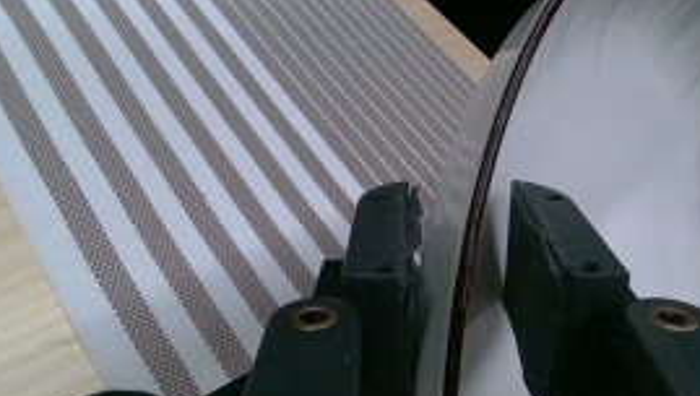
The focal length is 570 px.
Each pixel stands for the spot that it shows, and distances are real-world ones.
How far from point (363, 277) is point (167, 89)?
264mm

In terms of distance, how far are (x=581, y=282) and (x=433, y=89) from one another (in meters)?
0.336

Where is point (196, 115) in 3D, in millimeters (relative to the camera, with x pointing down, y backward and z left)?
(-43, -306, 79)

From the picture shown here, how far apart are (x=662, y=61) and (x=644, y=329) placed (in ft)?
0.339

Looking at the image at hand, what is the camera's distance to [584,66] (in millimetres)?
121

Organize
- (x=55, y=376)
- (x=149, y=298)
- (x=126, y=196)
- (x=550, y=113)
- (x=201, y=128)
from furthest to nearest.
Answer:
1. (x=201, y=128)
2. (x=126, y=196)
3. (x=149, y=298)
4. (x=55, y=376)
5. (x=550, y=113)

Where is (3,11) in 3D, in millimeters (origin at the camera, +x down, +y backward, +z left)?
(-95, -310, 176)

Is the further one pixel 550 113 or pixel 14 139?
pixel 14 139

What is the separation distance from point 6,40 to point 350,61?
7.43 inches

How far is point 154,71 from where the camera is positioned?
317mm

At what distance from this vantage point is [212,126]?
30.5 cm

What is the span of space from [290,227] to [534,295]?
203mm

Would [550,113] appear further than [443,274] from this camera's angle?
Yes

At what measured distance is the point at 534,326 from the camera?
8.2 cm

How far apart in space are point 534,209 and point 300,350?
4.6 cm

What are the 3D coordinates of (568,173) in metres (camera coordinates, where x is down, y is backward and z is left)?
(-0.006, -0.132, -0.053)

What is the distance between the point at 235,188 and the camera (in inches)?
11.12

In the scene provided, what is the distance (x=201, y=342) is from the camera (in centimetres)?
22.8

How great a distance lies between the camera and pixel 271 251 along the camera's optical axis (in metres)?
0.265

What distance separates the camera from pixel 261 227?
10.72 inches

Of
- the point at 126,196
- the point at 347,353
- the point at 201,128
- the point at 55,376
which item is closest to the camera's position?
the point at 347,353

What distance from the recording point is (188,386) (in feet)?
0.709

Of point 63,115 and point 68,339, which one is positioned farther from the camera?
point 63,115
